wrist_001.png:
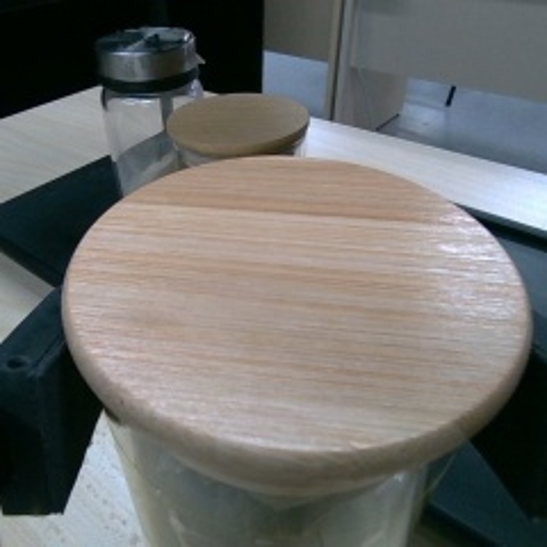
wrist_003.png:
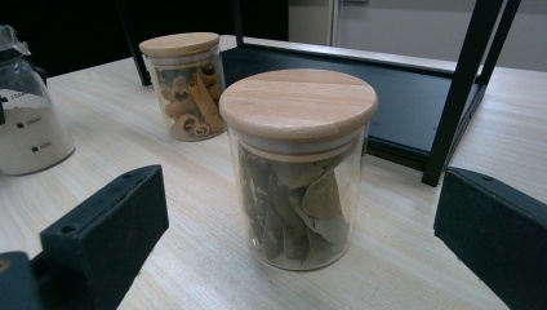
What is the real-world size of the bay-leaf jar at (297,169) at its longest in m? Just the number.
0.103

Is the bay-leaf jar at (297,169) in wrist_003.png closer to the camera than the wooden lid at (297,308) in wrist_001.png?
No.

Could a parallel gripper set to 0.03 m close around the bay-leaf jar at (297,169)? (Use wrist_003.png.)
No.

